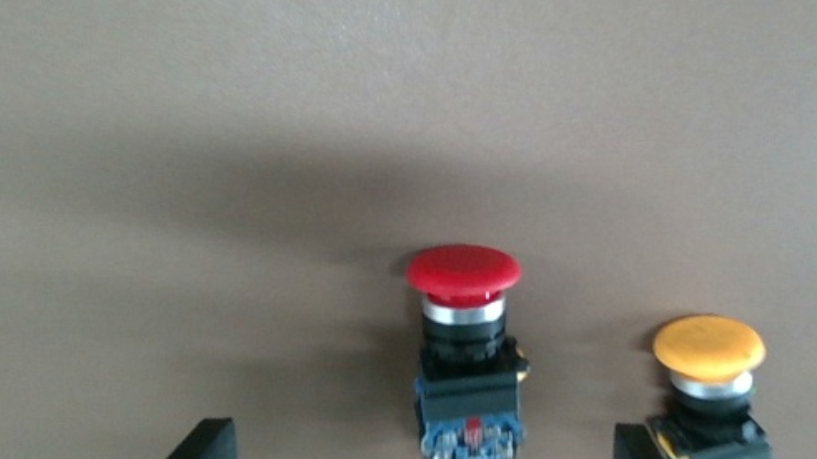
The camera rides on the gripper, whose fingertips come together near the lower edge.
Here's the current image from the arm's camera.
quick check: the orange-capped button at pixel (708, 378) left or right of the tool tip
Right
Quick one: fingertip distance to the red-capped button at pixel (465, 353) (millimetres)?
56mm
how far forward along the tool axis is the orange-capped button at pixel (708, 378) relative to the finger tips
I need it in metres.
0.067m
